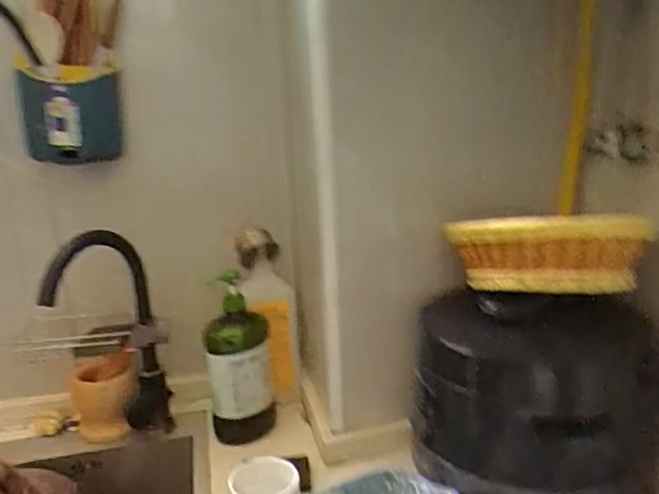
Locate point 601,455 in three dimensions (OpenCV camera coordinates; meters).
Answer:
(0.296, 0.226, 0.606)

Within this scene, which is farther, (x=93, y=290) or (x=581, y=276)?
(x=93, y=290)

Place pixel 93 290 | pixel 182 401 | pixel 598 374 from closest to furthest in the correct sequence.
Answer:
pixel 598 374 < pixel 93 290 < pixel 182 401

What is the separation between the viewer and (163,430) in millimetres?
909

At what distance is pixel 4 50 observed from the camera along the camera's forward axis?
2.569 feet

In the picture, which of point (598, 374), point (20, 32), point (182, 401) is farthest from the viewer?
point (182, 401)

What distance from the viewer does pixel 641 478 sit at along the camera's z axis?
23.96 inches

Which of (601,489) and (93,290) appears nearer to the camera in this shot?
(601,489)

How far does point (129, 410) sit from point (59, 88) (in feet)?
1.67

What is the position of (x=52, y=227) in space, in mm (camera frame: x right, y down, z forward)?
(-451, -33, 906)

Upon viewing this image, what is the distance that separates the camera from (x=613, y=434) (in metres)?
0.60

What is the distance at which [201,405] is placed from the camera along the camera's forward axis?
1021 millimetres

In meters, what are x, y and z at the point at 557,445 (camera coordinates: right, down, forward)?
(0.250, 0.218, 0.611)

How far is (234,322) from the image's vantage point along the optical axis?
2.878 feet

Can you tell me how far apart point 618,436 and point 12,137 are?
918 millimetres

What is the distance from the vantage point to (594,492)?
60.1 cm

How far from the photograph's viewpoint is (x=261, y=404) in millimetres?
867

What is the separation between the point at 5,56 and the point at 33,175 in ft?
0.61

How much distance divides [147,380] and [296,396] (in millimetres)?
274

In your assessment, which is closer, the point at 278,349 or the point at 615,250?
the point at 615,250

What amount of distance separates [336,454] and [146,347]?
0.35 metres

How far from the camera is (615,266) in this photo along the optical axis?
63.1 centimetres

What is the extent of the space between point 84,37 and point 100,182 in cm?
28.0
